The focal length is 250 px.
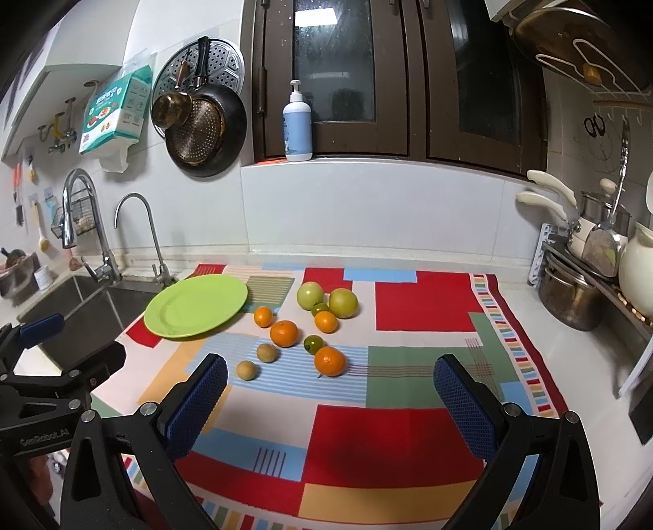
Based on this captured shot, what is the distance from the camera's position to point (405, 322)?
0.404 meters

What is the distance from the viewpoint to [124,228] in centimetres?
60.9

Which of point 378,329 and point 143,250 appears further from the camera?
point 143,250

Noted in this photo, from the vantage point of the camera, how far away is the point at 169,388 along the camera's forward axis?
26.9cm

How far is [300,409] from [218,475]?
12.5 cm

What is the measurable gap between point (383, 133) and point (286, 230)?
315mm

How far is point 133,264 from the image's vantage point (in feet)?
2.111

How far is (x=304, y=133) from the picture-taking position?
0.458 metres

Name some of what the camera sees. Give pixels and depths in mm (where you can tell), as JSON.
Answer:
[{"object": "white kettle", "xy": [638, 272]}, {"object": "green plate", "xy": [197, 305], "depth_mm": 448}]

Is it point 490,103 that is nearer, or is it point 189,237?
point 490,103

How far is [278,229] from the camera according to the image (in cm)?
55.5

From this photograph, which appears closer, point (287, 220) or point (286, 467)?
point (286, 467)

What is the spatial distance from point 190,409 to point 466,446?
27.2cm

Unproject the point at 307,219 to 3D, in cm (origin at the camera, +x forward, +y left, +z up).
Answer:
(53.7, 5.0, 13.2)

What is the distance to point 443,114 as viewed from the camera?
0.435 m

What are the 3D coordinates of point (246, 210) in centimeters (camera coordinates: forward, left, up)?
(54.2, 19.3, 16.1)

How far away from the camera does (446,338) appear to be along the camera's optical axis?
1.181 feet

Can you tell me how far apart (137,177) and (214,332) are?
54.5 cm
